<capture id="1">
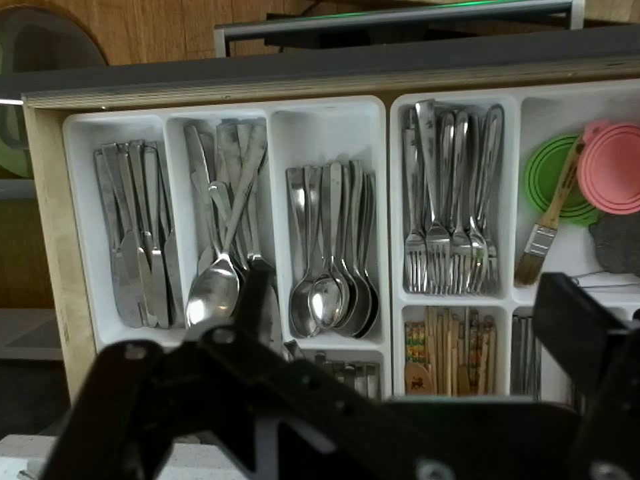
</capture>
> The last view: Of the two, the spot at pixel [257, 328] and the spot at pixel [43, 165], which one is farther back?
the spot at pixel [43, 165]
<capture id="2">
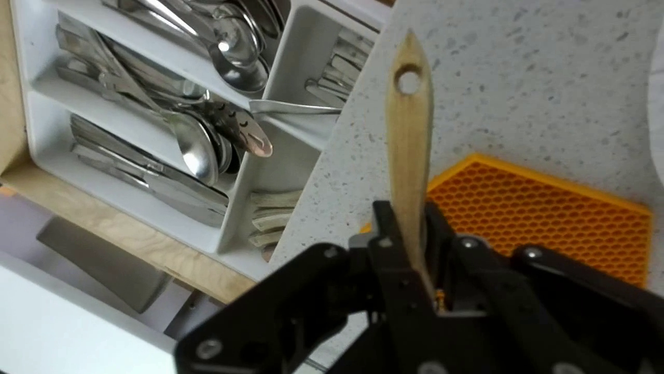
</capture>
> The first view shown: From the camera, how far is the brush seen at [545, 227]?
about 529 millimeters
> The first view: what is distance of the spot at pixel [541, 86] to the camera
about 477 millimeters
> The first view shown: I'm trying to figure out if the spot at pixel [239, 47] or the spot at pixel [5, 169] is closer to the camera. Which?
the spot at pixel [239, 47]
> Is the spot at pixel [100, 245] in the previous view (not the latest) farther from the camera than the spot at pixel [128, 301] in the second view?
no
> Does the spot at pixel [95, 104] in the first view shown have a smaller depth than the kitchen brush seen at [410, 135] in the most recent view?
no
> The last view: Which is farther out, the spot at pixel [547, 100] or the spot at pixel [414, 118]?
the spot at pixel [547, 100]
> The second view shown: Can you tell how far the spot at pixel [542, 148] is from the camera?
about 204 millimeters
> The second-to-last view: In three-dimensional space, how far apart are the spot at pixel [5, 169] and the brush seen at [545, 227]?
about 1499 millimeters
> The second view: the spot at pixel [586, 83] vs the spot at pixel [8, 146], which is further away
the spot at pixel [8, 146]
